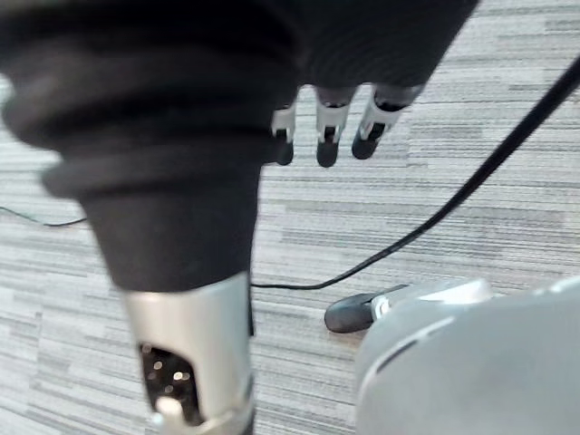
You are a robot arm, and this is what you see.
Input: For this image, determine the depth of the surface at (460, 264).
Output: 0.499 m
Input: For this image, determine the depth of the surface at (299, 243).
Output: 0.574 m
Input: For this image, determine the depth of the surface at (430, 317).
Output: 0.184 m
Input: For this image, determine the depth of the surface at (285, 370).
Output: 0.566 m
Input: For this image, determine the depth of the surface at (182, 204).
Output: 0.067 m
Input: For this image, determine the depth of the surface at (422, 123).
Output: 0.525 m
